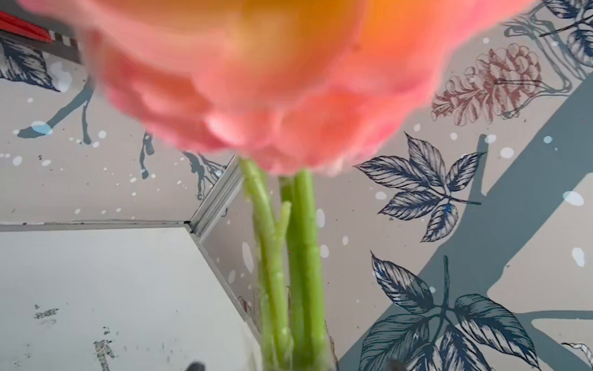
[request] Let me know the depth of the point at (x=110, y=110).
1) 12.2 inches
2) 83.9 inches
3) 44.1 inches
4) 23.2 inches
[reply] 4
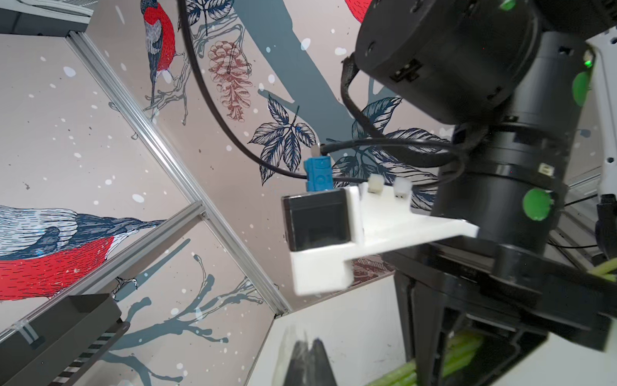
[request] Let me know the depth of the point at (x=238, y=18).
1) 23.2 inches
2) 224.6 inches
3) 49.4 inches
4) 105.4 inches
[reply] 1
